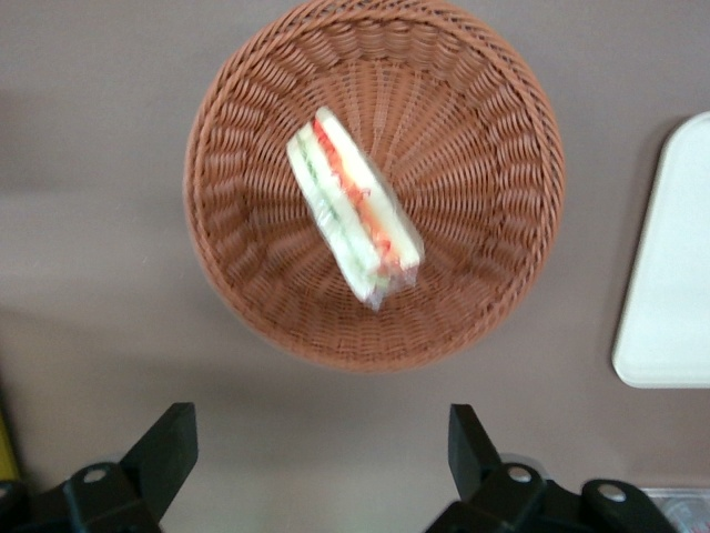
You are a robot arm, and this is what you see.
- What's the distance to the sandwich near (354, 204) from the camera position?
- About 11.4 inches
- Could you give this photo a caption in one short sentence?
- A robot gripper hovers near a wrapped sandwich in a wicker basket.
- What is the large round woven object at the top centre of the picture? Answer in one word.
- Basket
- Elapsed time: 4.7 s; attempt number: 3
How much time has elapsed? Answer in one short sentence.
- The elapsed time is 4.7 s.
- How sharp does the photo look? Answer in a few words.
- Slightly soft and blurry
